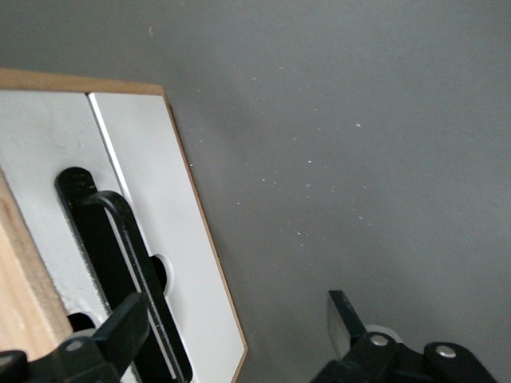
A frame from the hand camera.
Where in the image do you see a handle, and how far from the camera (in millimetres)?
120,264, 227 mm
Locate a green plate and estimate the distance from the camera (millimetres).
green plate not visible
